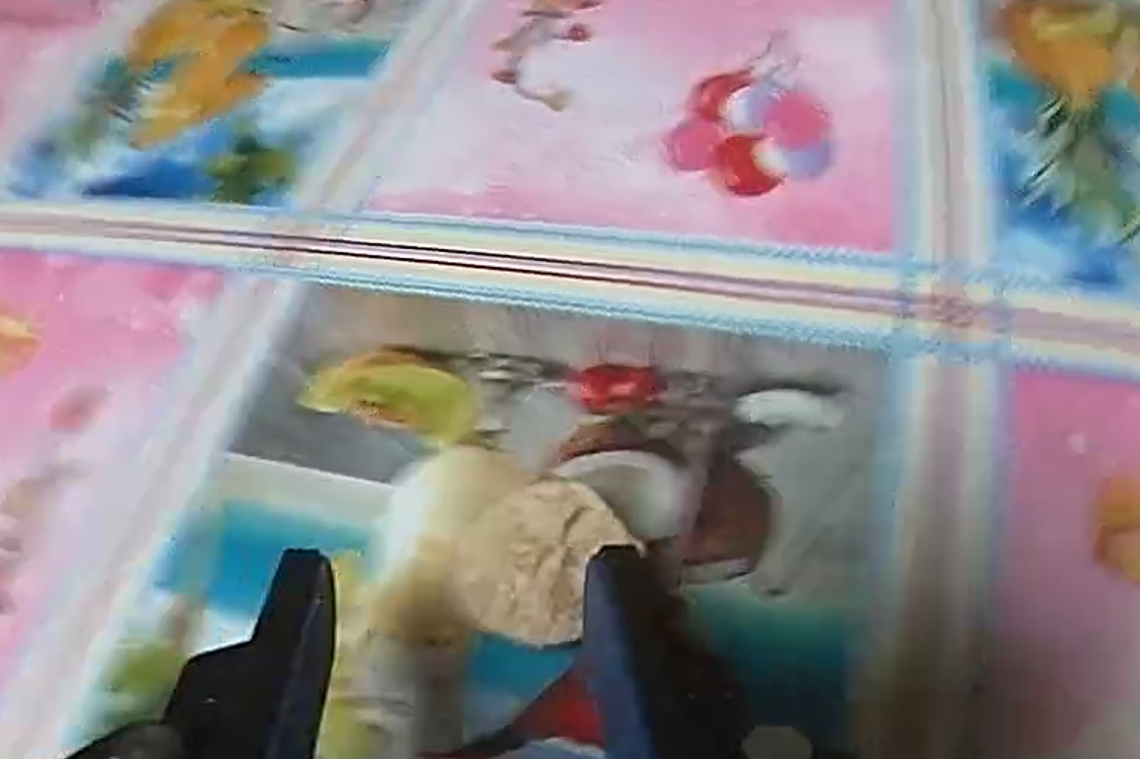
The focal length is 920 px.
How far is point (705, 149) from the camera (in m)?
0.197
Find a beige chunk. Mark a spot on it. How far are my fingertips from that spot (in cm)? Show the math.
Where the fingertips would meet: at (460, 601), depth ≈ 12.9 cm
Beige chunk: at (524, 559), depth ≈ 14.5 cm
Forward = object depth - fingertip depth = 14.5 - 12.9 = 1.6 cm
Right of the fingertips ≈ 1.0 cm
Down from the fingertips ≈ -0.2 cm
Distance = √(forward² + right² + down²) = √(1.6² + 1.0² + (-0.2)²) = 1.9 cm
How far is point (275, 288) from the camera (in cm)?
20.4
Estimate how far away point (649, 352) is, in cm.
16.6
